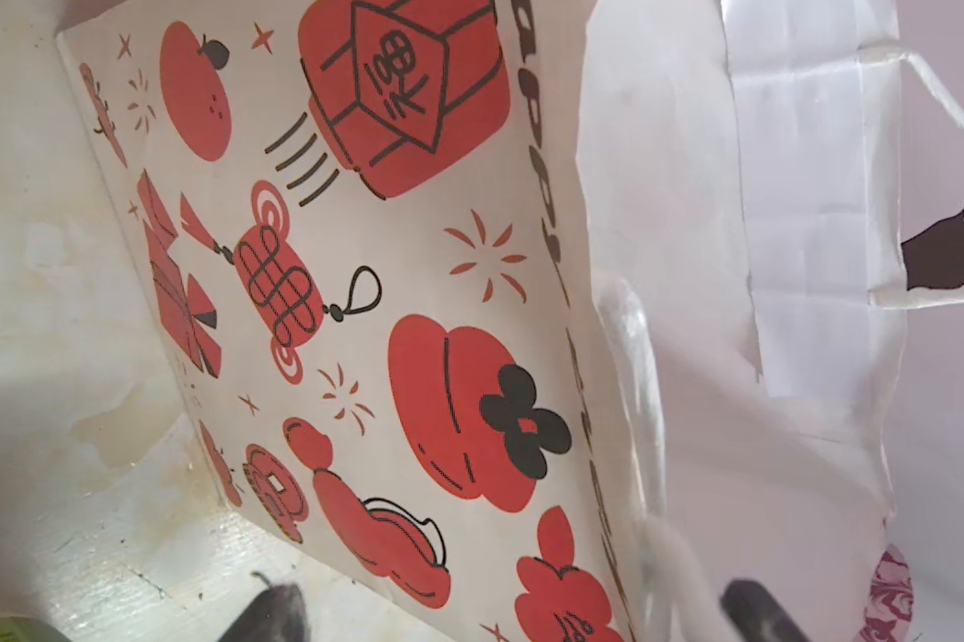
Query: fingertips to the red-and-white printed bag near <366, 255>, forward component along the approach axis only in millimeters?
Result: ~97 mm
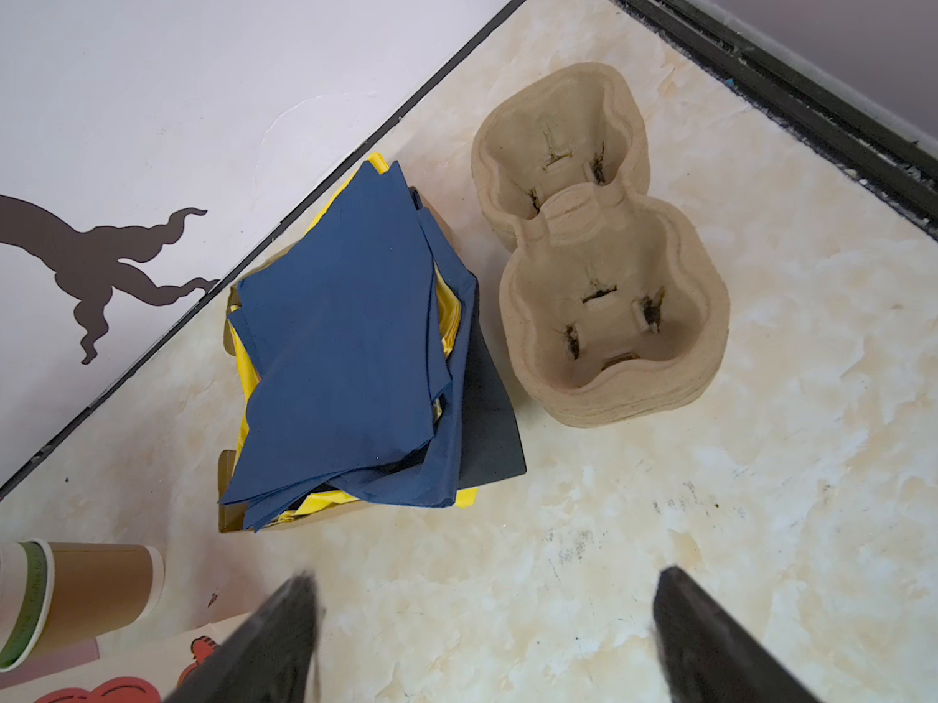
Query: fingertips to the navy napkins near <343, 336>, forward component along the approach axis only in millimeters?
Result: ~236 mm
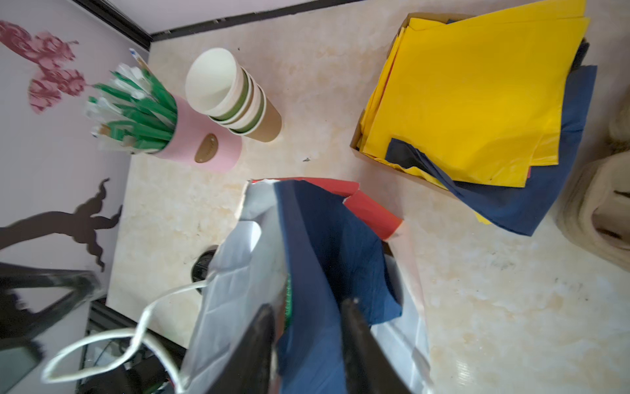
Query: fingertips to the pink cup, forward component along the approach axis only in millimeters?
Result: ~324 mm
